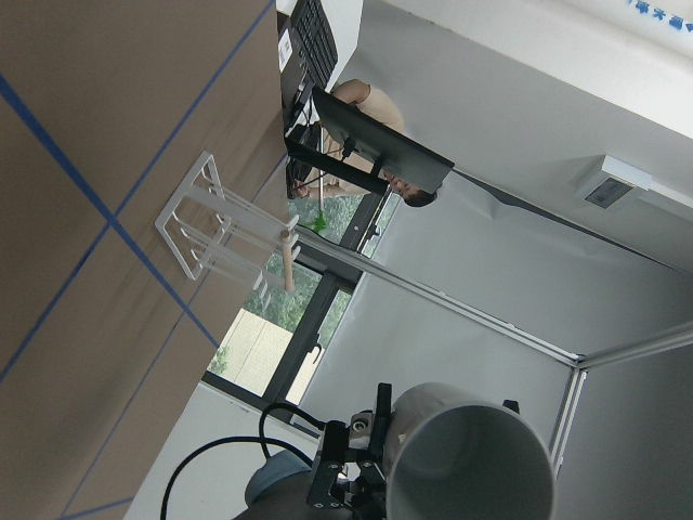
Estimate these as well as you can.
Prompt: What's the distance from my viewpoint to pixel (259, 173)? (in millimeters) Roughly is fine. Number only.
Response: 1016

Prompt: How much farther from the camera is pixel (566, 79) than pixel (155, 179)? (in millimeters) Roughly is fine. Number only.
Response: 1522

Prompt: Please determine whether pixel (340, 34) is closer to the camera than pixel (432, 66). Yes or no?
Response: Yes

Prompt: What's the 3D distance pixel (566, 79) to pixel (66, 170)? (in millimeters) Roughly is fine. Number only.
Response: 2188

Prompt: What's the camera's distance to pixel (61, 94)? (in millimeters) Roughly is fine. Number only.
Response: 428

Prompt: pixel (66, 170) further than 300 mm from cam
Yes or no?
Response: Yes

